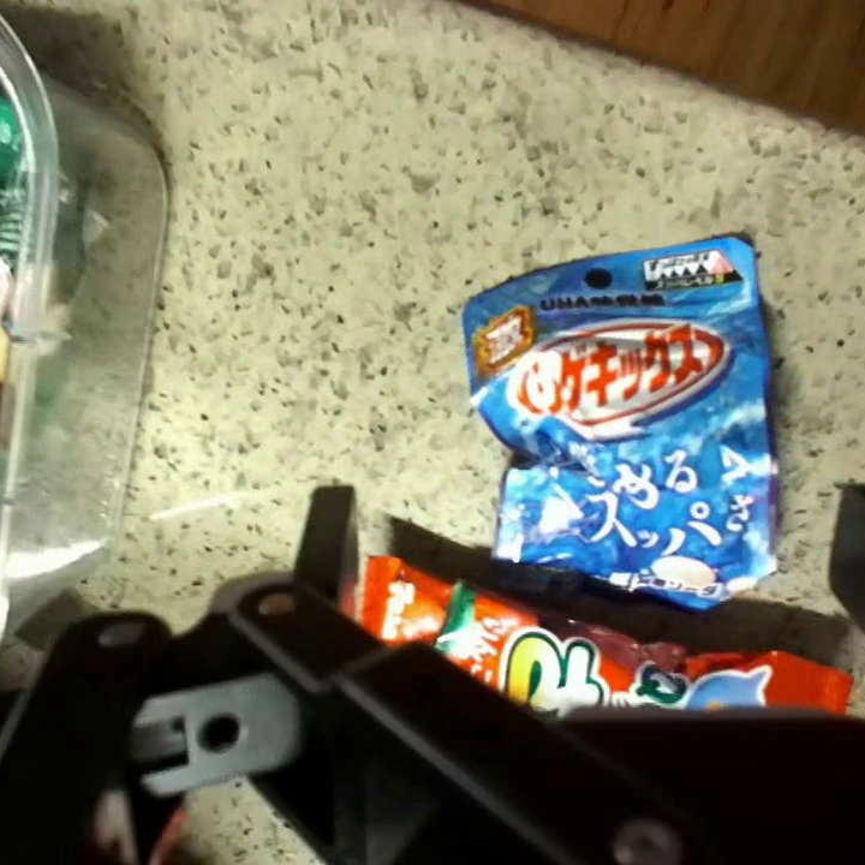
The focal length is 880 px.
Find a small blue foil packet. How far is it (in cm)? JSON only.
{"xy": [646, 443], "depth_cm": 23.3}
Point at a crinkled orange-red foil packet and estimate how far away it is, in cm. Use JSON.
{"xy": [552, 662], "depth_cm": 25.2}
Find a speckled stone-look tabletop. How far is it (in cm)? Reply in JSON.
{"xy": [310, 300], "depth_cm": 27.6}
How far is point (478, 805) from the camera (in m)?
0.08
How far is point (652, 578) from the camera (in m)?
0.26
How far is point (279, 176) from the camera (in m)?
0.27
